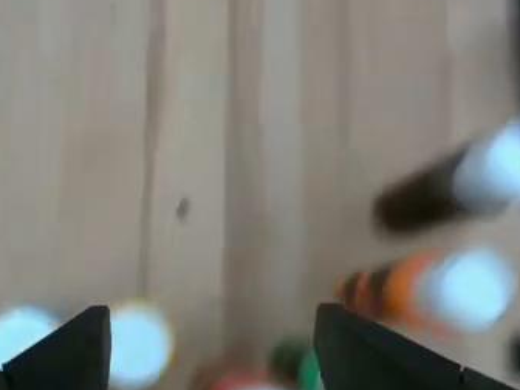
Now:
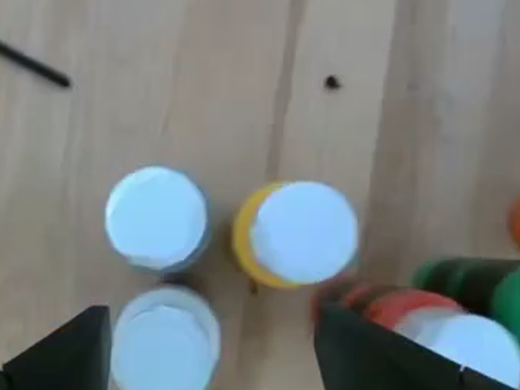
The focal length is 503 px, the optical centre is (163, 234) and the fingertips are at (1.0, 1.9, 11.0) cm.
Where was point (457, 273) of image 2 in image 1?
[285, 352]
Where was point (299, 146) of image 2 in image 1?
[162, 259]
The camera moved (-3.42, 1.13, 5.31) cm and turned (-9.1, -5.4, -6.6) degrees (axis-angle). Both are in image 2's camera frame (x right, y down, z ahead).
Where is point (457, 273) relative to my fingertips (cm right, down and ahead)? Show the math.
In image 1: (285, 352)
Lens distortion: small
Without the rotation = (285, 352) rotated by (9.1, 5.4, 6.6) degrees = (323, 288)
Shift in x = 323 - 457 = -134 px
Pixels from centre = 323 - 163 = 160 px
Depth = (focal length * move right - pixels from centre * move ahead) / shift = (503 * (-3.42) - 160 * 5.31) / (-134) = (-1720.26 - 849.6) / (-134) = -2569.86 / (-134) = 19.2 cm
Right of the camera = (x - centre x) * depth / focal length = (457 - 163) * 19.2 / 503 = 11.2 cm
Down from the camera = (y - centre y) * depth / focal length = (273 - 234) * 19.2 / 503 = 1.5 cm
Offset = (right, down, depth) - fingertips = (11.2, 1.5, 19.2) - (1.0, 1.9, 11.0) = (10.2, -0.4, 8.2) cm
Would closing now pinch that exact spot? no
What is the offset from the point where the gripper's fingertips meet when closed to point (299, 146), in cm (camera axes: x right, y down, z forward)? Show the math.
In image 1: (162, 259)
Lens distortion: small
Without the rotation = (162, 259) rotated by (9.1, 5.4, 6.6) degrees = (211, 181)
Shift in x = 211 - 299 = -88 px
Pixels from centre = 211 - 163 = 48 px
Depth = (focal length * move right - pixels from centre * move ahead) / shift = (503 * (-3.42) - 48 * 5.31) / (-88) = (-1720.26 - 254.88) / (-88) = -1975.14 / (-88) = 22.4 cm
Right of the camera = (x - centre x) * depth / focal length = (299 - 163) * 22.4 / 503 = 6.1 cm
Down from the camera = (y - centre y) * depth / focal length = (146 - 234) * 22.4 / 503 = -3.9 cm
Offset = (right, down, depth) - fingertips = (6.1, -3.9, 22.4) - (1.0, 1.9, 11.0) = (5.1, -5.8, 11.4) cm
Would closing now pinch that exact spot? no
